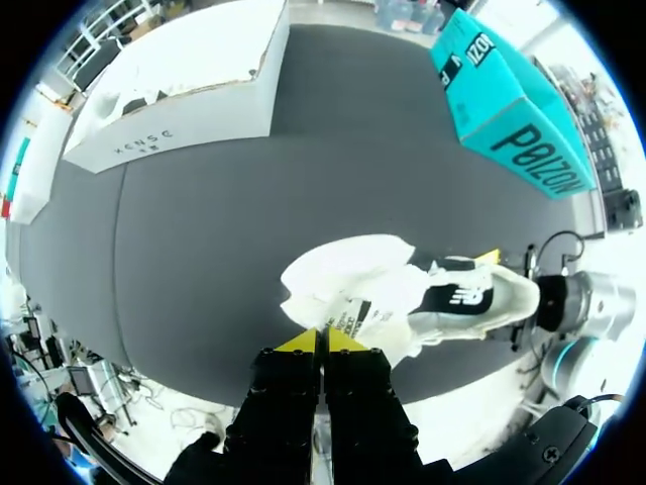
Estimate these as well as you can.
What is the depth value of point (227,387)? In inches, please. 8.7 in or so.
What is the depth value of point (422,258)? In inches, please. 9.9 in or so.
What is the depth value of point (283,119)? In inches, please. 9.5 in or so.
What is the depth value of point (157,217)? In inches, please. 8.6 in or so.
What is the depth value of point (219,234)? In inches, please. 9.0 in or so.
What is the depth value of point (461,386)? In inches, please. 10.0 in or so.
